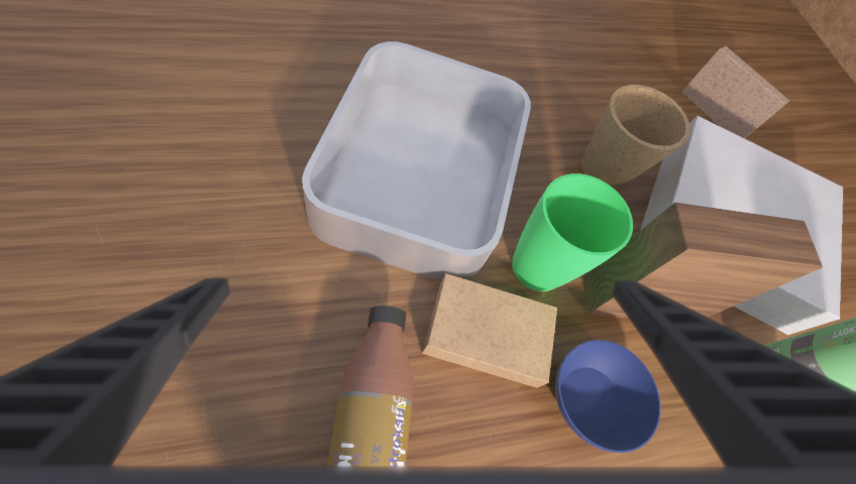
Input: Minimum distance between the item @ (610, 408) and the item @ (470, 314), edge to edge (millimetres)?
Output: 6 mm
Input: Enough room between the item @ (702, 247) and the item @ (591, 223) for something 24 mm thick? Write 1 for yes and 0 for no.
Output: 0
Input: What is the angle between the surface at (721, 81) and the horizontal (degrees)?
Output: 90 degrees
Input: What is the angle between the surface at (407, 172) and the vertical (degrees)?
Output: 90 degrees
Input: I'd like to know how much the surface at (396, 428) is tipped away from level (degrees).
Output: 36 degrees
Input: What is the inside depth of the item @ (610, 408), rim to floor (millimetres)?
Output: 31 mm
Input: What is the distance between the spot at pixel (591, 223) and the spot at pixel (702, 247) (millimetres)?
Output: 104 mm
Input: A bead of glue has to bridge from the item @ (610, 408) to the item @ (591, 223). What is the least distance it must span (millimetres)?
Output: 53 mm
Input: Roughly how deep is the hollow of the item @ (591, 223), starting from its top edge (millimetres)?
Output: 100 mm
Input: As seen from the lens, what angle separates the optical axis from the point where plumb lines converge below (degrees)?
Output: 29 degrees
